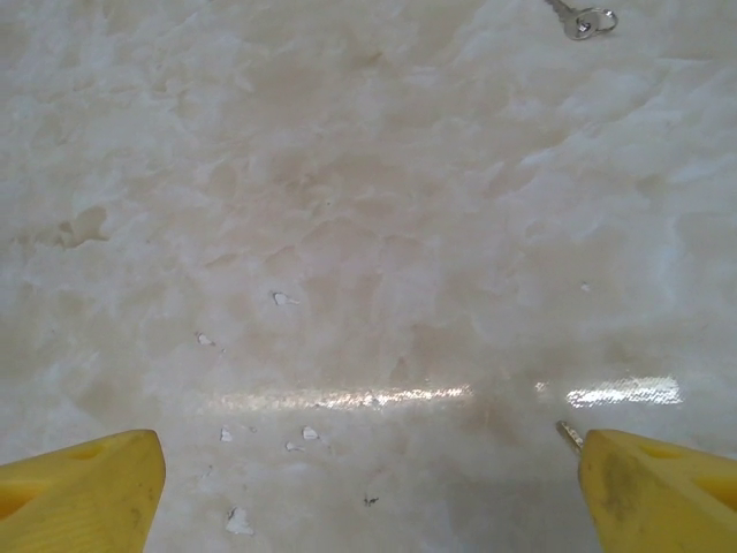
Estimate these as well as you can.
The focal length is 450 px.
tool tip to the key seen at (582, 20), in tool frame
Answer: Approximately 0.115 m right, 0.094 m up and 0.209 m forward.
